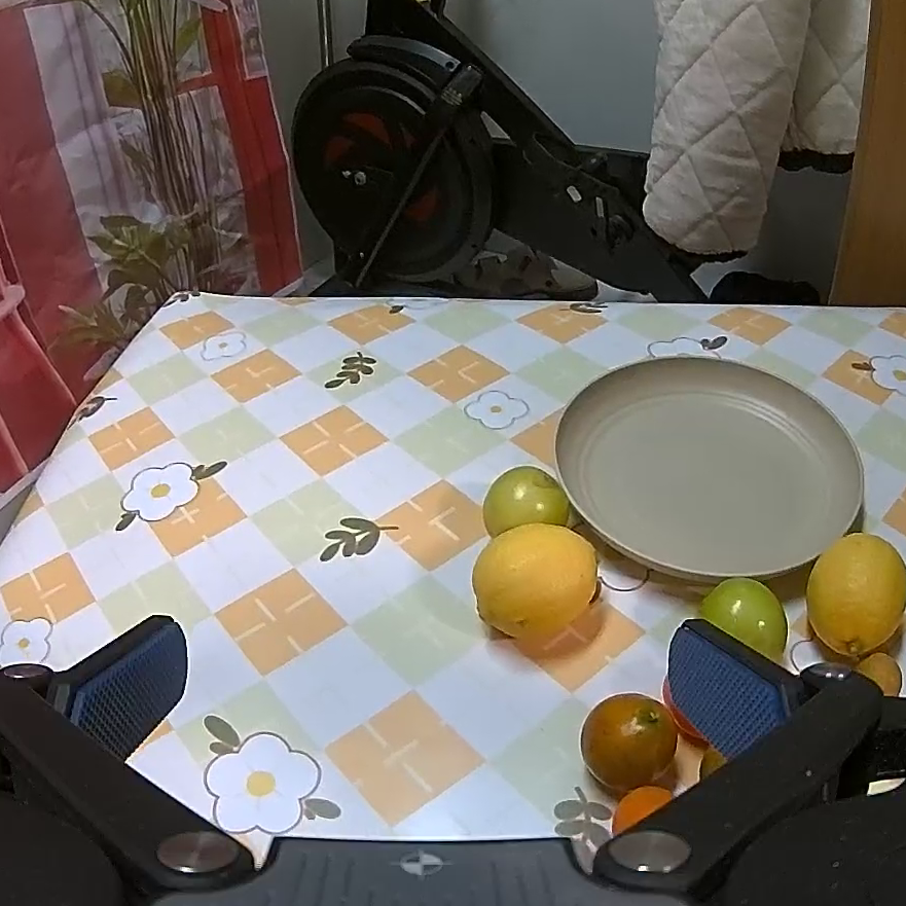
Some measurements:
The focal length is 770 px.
(1) Of the two sideways gaps around the beige plate near (705, 469), is the gap to the left border the smaller one?
(A) no
(B) yes
Solution: A
(2) Making a collage where they overlap and the real depth order is kept, which of the lemon near (540, 572) or the exercise bike near (408, 182) goes behind?
(A) the exercise bike
(B) the lemon
Solution: A
(3) First claim: the lemon near (540, 572) is not nearer the camera than the exercise bike near (408, 182). Second claim: the exercise bike near (408, 182) is not nearer the camera than the lemon near (540, 572). Which is mistaken, the second claim or the first claim?
(A) the second claim
(B) the first claim
Solution: B
